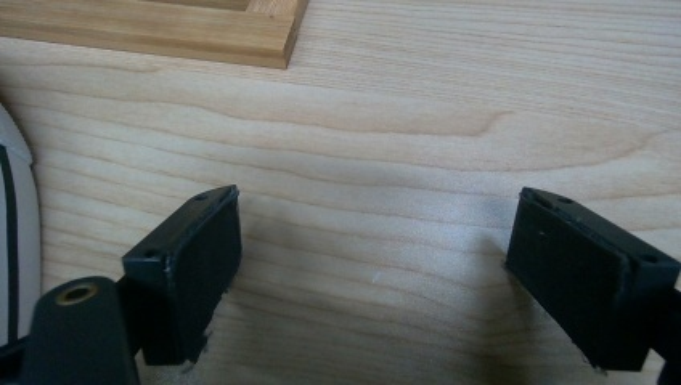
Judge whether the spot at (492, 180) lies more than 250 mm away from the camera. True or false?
False
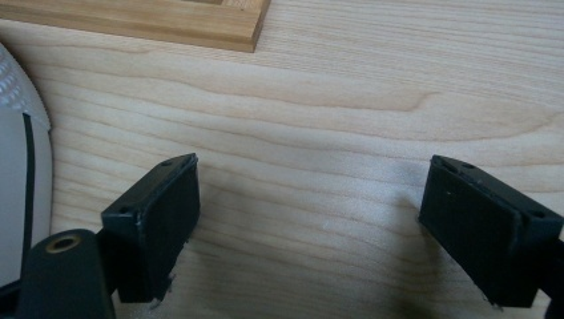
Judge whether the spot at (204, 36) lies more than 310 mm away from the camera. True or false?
False
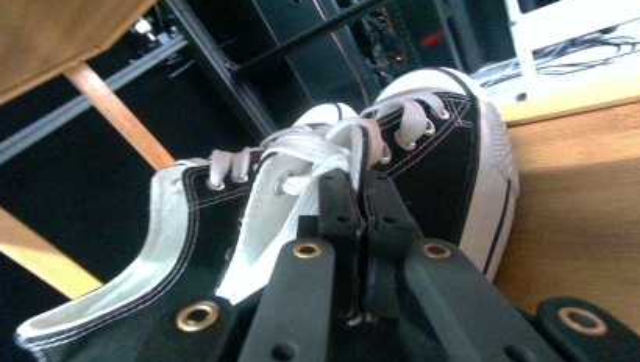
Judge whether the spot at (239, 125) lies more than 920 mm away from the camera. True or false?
True
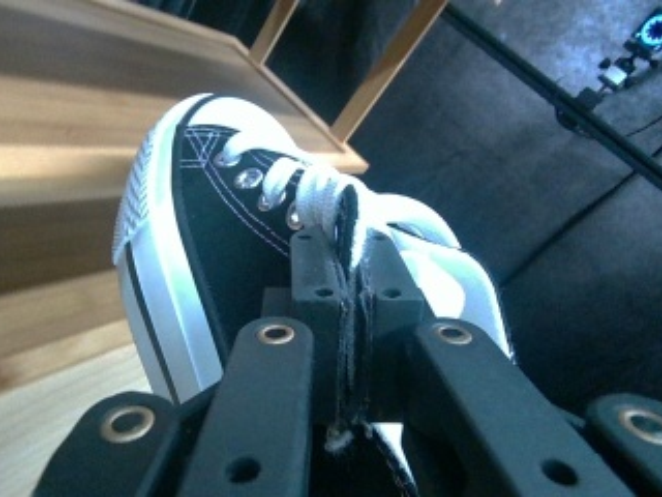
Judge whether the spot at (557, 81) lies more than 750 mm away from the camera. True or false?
True
